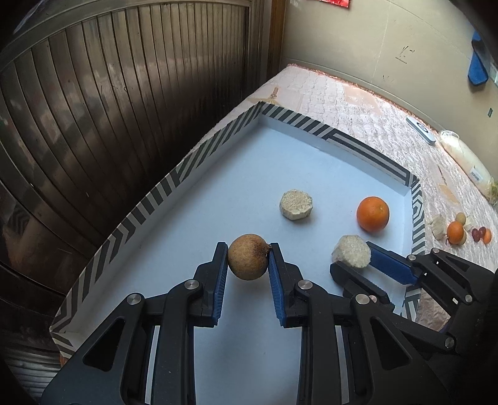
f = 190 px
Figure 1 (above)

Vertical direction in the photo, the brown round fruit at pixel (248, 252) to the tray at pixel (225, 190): up.
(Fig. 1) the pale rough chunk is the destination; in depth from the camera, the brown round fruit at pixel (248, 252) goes farther
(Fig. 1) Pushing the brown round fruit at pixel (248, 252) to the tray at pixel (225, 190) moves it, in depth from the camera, farther
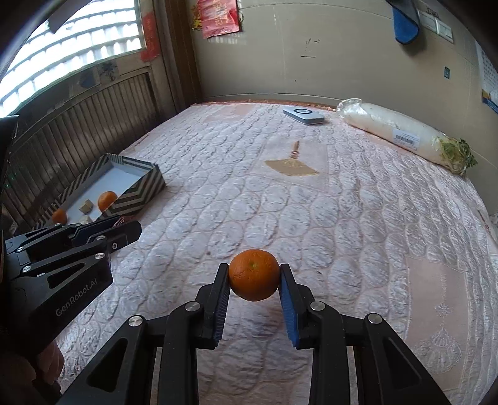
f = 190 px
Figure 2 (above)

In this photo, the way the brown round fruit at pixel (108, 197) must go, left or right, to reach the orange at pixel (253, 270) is right.
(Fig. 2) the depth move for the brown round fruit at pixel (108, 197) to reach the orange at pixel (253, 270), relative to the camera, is closer
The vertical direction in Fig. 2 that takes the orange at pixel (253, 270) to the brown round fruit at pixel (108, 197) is up.
